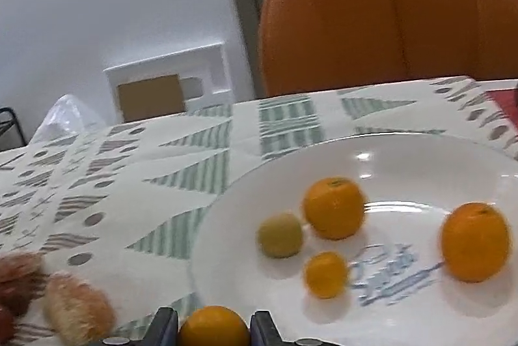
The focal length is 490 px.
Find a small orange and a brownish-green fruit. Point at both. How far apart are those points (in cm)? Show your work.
Small orange: pixel (212, 339), depth ≈ 12.5 cm
Brownish-green fruit: pixel (280, 234), depth ≈ 27.8 cm
Offset across the image ≈ 4.2 cm
Depth offset = 27.8 - 12.5 = 15.3 cm
Total distance = √(offset across the image² + depth offset²) = √(4.2² + 15.3²) = 15.9 cm
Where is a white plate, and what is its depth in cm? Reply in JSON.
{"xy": [397, 158], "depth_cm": 30.4}
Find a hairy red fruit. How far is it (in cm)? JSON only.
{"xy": [17, 282], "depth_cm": 31.2}
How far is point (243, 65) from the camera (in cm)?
171.4
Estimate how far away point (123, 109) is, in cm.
179.5
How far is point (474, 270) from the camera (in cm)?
22.0
